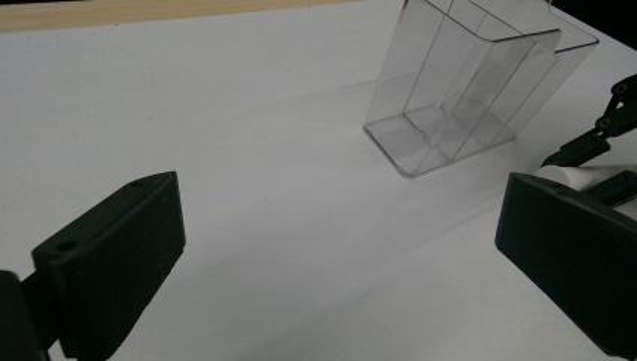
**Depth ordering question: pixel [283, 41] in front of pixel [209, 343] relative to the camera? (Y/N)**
N

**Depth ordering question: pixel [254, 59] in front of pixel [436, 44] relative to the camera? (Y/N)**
N

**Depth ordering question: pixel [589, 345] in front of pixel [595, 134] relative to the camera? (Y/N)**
Y

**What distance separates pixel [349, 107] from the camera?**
10.6 inches

